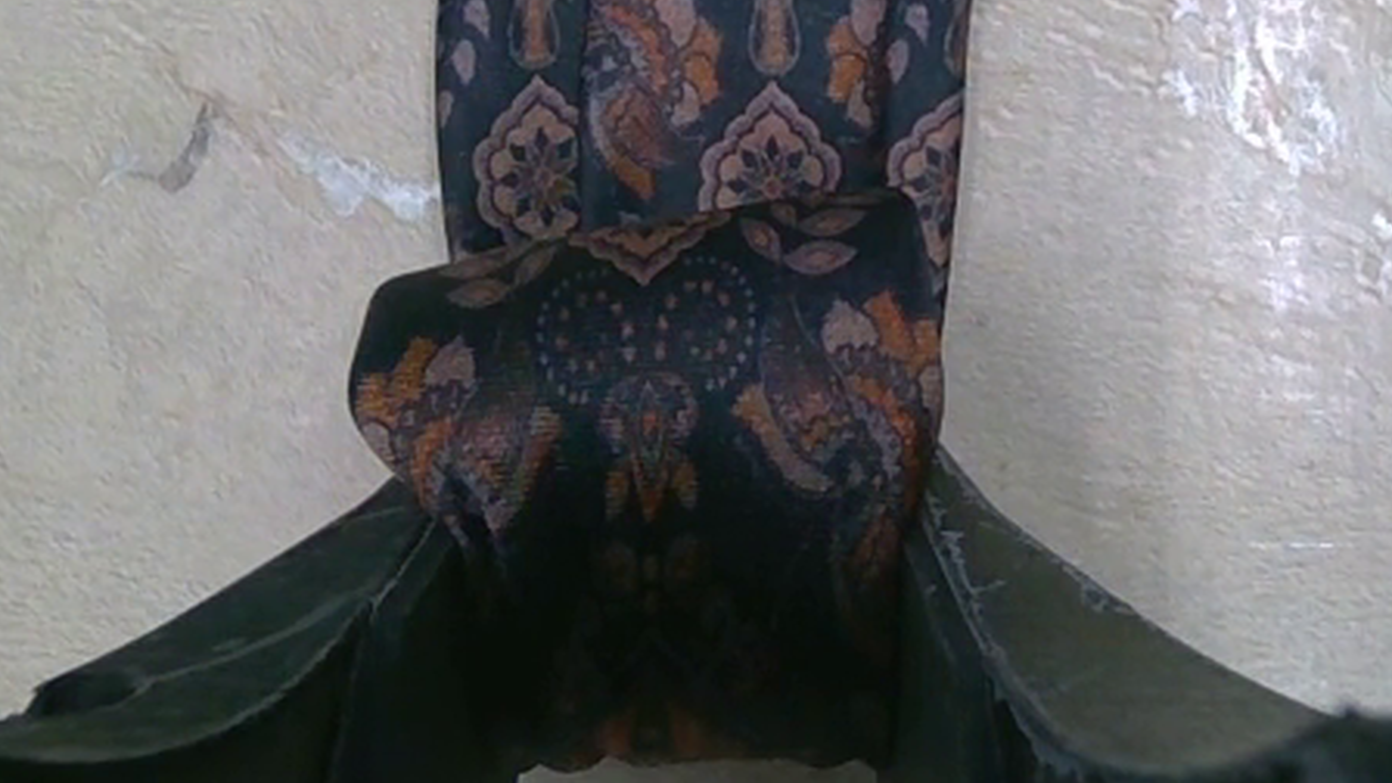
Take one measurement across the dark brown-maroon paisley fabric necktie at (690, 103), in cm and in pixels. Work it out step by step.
Actual span: about 6.0 cm
Edge pixels: (438, 84), (961, 125)
Span in pixels = sqrt((961 - 438)^2 + (125 - 84)^2) = 525 px
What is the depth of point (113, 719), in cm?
6.5
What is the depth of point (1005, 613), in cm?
8.7
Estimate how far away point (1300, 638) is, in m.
0.150
